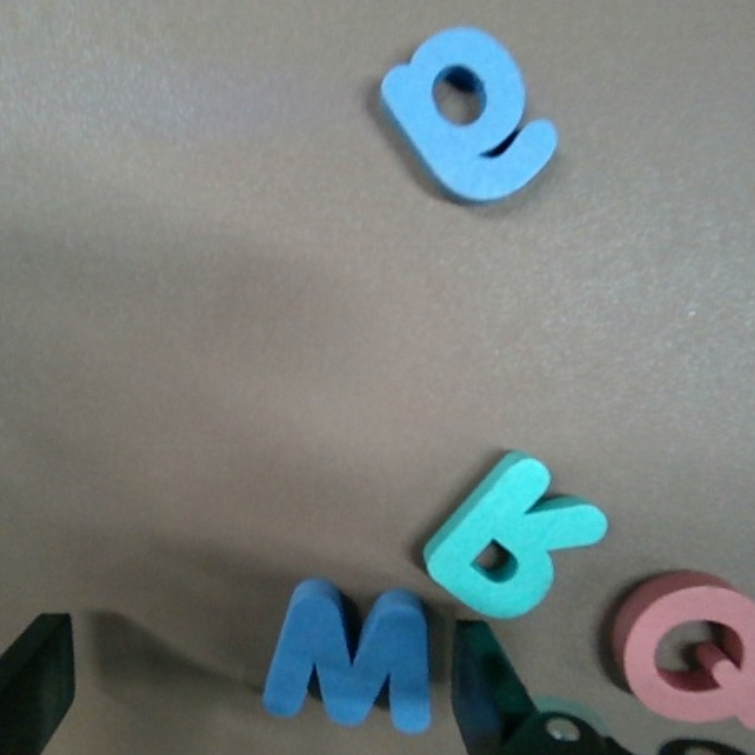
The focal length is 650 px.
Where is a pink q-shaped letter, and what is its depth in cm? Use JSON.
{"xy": [724, 690], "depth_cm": 13.9}
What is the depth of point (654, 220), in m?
0.131
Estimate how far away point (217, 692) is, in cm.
15.4
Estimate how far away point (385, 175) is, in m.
0.132
